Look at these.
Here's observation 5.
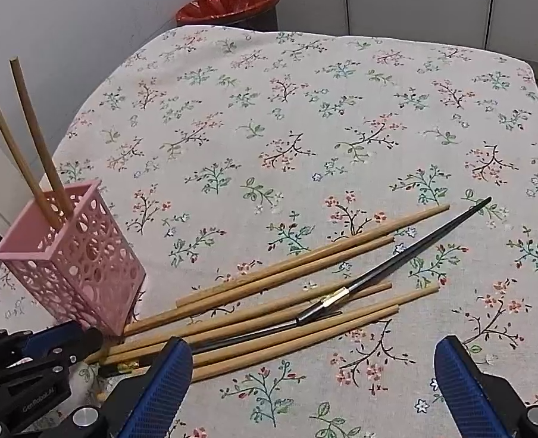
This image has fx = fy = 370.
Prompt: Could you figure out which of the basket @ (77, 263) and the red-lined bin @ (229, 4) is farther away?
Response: The red-lined bin.

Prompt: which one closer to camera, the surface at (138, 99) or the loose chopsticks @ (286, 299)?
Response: The loose chopsticks @ (286, 299).

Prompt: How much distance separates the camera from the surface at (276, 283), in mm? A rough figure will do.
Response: 275 mm.

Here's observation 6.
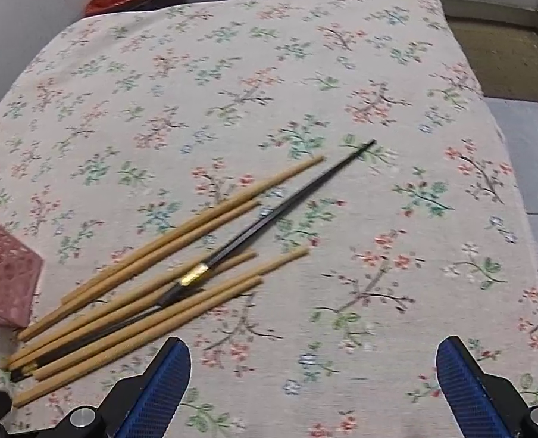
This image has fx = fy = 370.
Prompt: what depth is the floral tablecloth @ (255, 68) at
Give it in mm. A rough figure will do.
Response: 353 mm.

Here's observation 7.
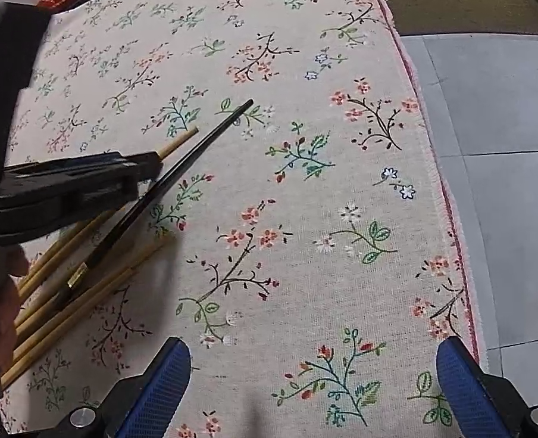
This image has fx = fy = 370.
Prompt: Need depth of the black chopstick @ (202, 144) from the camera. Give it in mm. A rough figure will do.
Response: 240 mm.

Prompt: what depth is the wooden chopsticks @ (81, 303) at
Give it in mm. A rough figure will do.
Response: 219 mm.

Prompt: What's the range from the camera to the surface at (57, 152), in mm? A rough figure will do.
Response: 303 mm.

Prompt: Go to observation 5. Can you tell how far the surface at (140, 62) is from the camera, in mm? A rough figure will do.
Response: 516 mm.

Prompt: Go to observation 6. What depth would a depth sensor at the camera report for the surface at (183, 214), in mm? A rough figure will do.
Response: 279 mm.

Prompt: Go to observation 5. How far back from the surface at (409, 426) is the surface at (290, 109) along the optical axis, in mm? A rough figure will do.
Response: 216 mm.

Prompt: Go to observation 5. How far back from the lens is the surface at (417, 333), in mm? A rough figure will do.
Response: 225 mm.

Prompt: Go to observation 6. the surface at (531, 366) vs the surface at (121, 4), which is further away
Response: The surface at (121, 4).

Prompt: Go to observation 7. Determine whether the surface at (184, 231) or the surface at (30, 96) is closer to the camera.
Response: The surface at (184, 231).

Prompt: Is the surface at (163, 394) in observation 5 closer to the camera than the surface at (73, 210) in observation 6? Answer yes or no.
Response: Yes.

